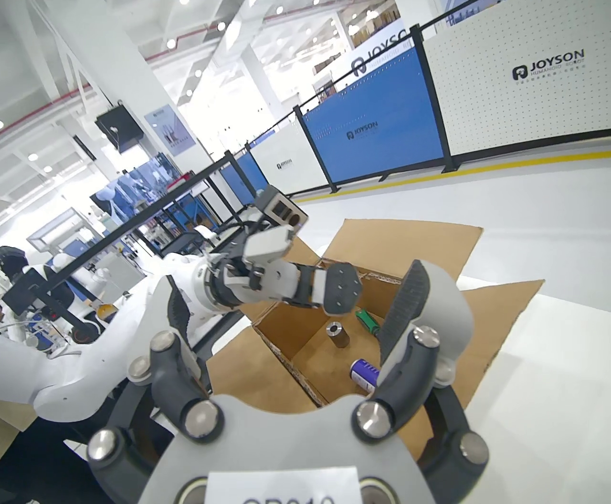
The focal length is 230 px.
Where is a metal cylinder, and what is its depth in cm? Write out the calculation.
Pixel: (338, 335)
Endpoints: (329, 322), (345, 346)
Size in pixels = √((345 - 329)² + (346 - 322)²) = 29 px
Real size ≈ 6.1 cm
Depth = focal length × real size / size in pixels = 230 × 6.1 / 29 = 48.4 cm
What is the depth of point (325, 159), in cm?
313.2
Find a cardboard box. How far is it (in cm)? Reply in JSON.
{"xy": [383, 249], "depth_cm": 44.1}
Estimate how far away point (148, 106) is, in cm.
348.6
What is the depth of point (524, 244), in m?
1.130
